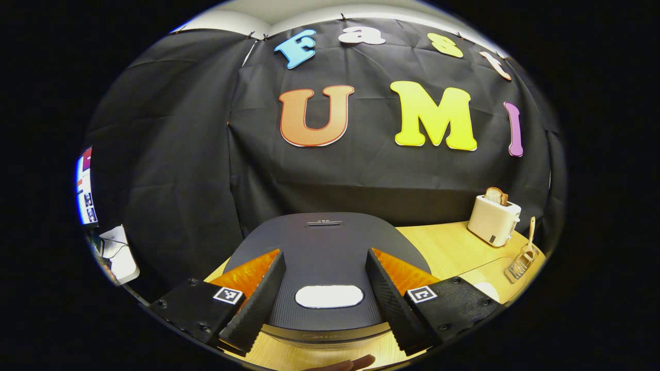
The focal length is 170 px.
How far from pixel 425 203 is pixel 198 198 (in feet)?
2.907

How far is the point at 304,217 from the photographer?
26.2cm

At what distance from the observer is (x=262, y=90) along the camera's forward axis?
22.44 inches

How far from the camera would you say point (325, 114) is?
0.524 metres

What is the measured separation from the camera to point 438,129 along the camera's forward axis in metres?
0.428

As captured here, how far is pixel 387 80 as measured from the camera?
44.1 cm

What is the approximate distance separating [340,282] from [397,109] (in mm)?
564

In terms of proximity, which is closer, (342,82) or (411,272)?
(411,272)

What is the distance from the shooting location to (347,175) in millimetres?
536

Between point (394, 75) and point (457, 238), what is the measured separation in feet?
2.274

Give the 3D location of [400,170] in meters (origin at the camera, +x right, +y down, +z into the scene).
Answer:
(0.232, -0.061, 0.498)

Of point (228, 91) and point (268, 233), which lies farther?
point (228, 91)

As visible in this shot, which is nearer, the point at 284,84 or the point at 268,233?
the point at 268,233

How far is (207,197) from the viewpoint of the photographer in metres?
0.551

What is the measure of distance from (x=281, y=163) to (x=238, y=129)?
0.937 ft

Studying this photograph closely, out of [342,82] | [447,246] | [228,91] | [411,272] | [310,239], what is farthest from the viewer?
[228,91]

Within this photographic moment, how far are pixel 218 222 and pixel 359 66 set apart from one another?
37.50 inches

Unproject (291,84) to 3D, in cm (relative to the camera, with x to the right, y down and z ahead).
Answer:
(-16.3, -49.7, 55.2)

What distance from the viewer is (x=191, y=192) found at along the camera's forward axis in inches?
19.29

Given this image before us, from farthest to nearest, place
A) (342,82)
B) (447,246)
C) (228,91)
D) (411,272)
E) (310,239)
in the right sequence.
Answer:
1. (228,91)
2. (342,82)
3. (447,246)
4. (310,239)
5. (411,272)

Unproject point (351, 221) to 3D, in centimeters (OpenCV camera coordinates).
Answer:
(3.3, 6.0, 24.3)

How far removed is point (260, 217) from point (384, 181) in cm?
54.6

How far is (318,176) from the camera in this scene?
1.823ft
